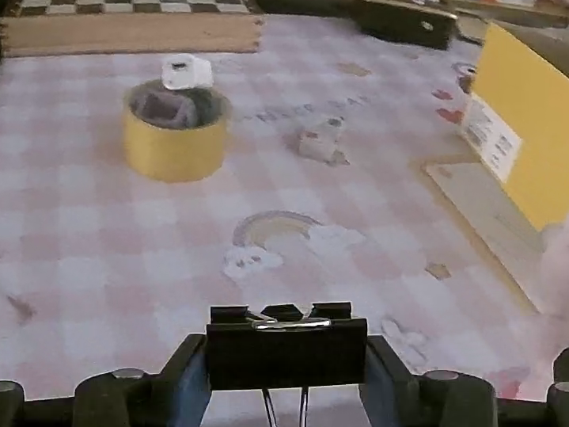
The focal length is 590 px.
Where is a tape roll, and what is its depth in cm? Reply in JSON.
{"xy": [170, 156], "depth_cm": 41.9}
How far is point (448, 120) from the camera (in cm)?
58.0
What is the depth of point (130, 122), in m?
0.420
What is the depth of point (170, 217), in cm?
39.8
